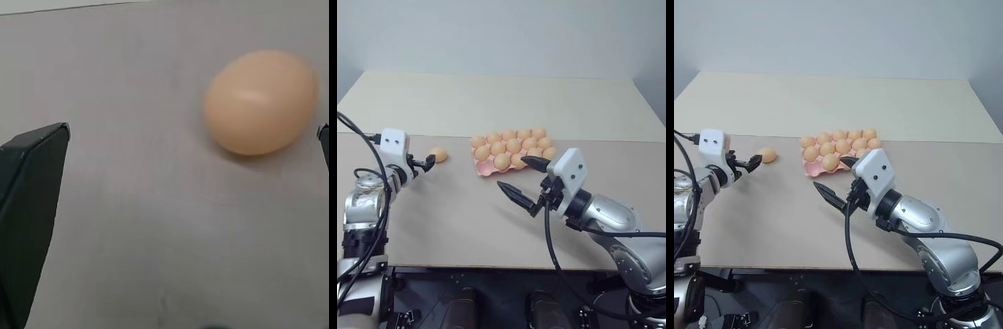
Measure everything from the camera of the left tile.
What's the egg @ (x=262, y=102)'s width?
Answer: 4.3 centimeters
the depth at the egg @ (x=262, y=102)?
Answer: 13.7 centimeters
